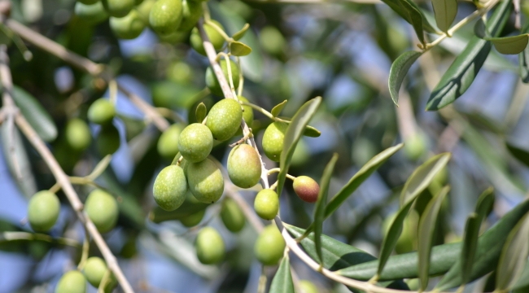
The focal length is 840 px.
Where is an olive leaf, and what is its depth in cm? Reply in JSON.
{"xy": [322, 205], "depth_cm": 35.3}
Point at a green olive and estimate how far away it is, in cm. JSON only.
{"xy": [170, 188], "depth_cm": 37.2}
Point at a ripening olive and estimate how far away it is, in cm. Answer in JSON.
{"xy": [205, 181], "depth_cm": 36.9}
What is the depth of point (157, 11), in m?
0.43
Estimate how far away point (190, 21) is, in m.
0.44
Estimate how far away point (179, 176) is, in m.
0.38
